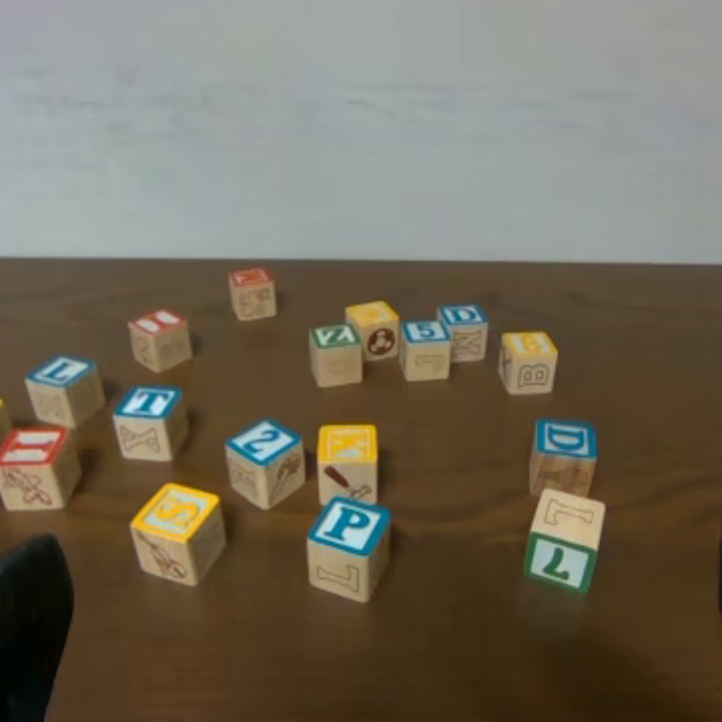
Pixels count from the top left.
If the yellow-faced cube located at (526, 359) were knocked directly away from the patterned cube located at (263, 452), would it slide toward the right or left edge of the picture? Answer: Right
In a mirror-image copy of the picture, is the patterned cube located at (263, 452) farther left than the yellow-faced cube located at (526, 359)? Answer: No
